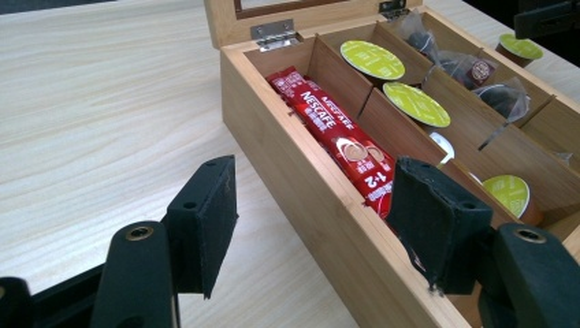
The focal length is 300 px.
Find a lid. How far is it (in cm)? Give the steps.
Position in the image: (416, 104)
Endpoints: (386, 83), (447, 124)
Apparent size = √((447 − 386)² + (124 − 83)²) = 73 px
Physical size ≈ 5.1 cm
Distance = focal length × physical size ÷ apparent size = 300 × 5.1 ÷ 73 = 21.0 cm
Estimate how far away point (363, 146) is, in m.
0.195
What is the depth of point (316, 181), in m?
0.162
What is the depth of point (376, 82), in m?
0.217
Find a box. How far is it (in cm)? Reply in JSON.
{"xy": [353, 245], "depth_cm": 15.3}
